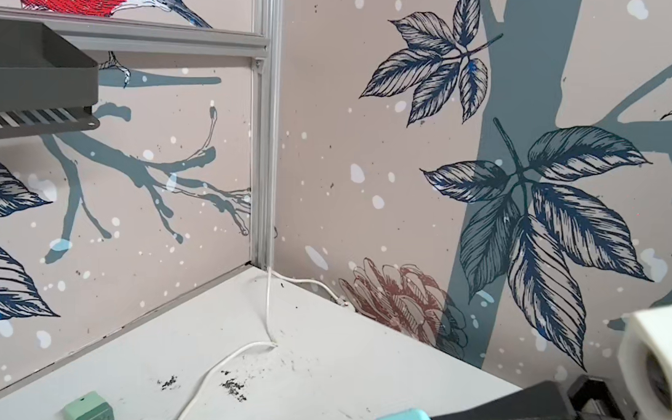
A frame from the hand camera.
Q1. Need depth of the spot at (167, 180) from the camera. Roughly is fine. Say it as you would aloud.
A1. seventy-one centimetres

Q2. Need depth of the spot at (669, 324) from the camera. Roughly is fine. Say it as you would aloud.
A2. thirteen centimetres

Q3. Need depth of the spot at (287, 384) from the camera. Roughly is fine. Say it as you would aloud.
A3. fifty-eight centimetres

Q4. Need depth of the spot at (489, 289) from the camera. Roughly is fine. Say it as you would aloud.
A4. sixty-eight centimetres

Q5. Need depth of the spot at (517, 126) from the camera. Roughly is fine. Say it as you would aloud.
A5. sixty centimetres

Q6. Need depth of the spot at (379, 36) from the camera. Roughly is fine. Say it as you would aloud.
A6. sixty-eight centimetres

